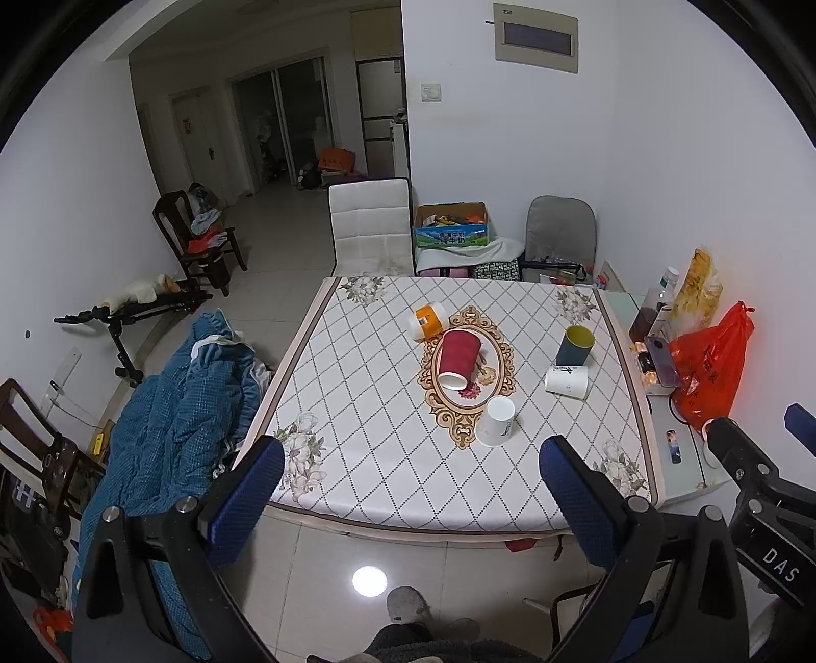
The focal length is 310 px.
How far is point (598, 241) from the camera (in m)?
1.400
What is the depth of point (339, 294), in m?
0.943
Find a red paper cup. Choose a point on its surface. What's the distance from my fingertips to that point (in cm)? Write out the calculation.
Where the fingertips would meet: pixel (409, 427), depth ≈ 13.1 cm
Red paper cup: pixel (459, 359), depth ≈ 65.2 cm
Forward = object depth − fingertip depth = 65.2 − 13.1 = 52.1 cm
Right of the fingertips ≈ 10.4 cm
Down from the fingertips ≈ -0.6 cm
Total distance = √(forward² + right² + down²) = √(52.1² + 10.4² + (-0.6)²) = 53.1 cm
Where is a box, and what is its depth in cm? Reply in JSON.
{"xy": [452, 224], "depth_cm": 141.1}
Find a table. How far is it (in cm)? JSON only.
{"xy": [356, 449], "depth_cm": 59.4}
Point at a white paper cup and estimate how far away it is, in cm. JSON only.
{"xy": [566, 380], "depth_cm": 61.0}
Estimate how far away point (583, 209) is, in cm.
135.6
